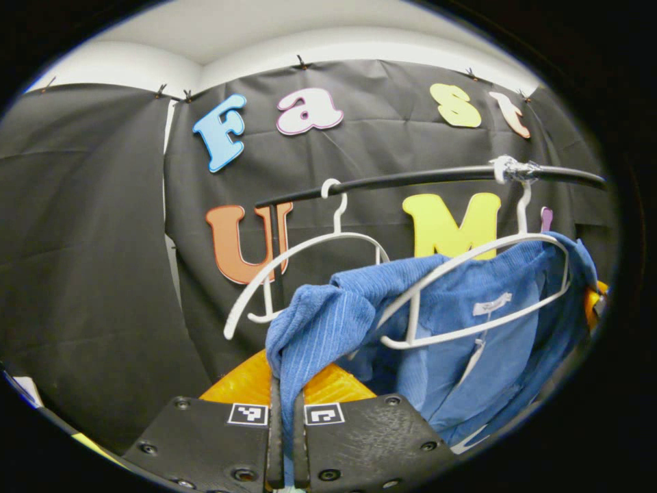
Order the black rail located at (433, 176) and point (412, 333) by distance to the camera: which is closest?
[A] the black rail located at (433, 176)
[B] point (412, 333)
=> B
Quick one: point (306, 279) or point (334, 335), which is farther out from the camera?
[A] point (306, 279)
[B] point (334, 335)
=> A
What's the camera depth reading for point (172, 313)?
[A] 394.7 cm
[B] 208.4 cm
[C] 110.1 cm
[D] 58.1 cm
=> D
